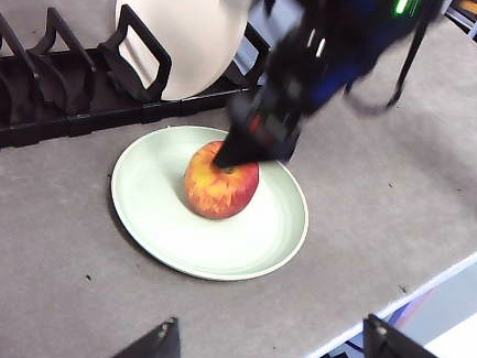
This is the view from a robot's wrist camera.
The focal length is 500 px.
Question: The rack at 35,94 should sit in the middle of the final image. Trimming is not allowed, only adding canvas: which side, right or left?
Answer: left

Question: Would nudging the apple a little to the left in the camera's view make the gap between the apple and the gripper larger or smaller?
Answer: larger

